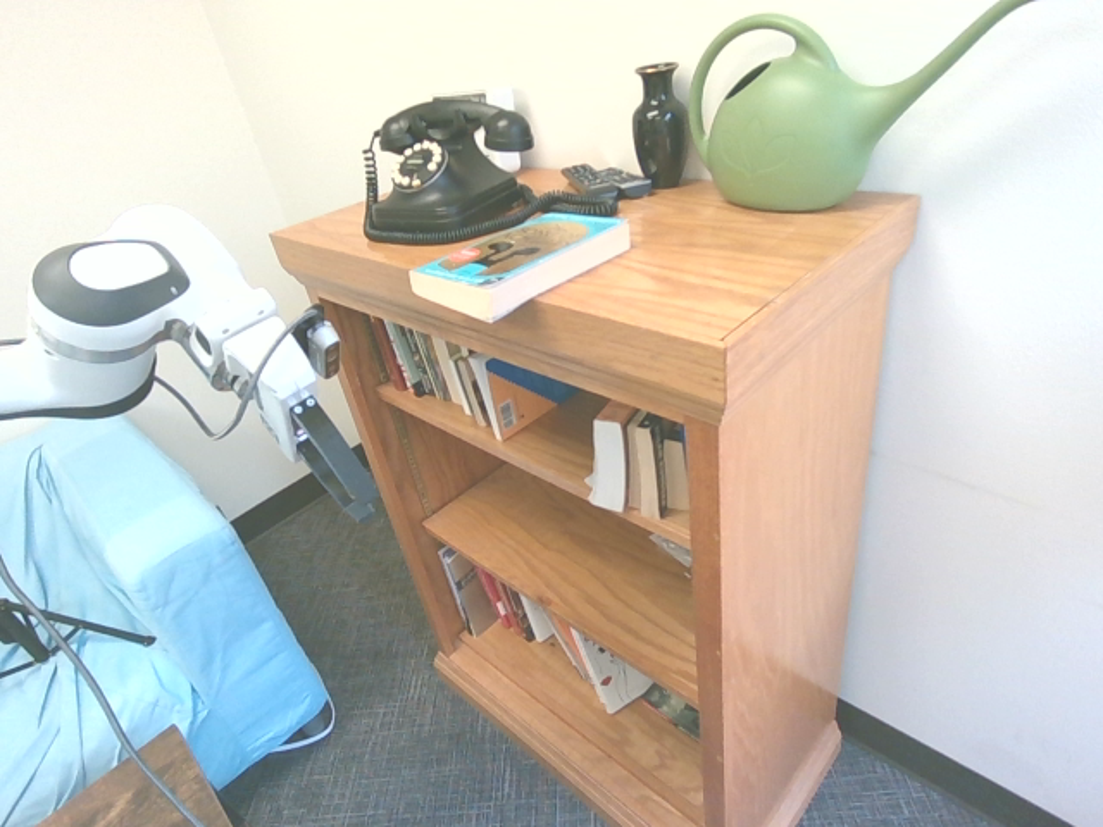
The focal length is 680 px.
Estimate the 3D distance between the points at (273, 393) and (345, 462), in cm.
8.2
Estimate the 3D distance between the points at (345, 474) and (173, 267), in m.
0.237
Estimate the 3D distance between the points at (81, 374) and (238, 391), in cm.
12.5
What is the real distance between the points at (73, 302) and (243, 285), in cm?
14.0
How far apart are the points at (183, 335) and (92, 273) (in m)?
0.091
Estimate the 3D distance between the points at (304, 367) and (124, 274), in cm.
17.0
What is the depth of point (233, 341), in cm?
54.7
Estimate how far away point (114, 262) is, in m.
0.561
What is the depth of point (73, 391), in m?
0.604
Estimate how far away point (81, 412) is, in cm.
62.5
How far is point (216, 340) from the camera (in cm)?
56.7
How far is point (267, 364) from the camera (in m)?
0.542
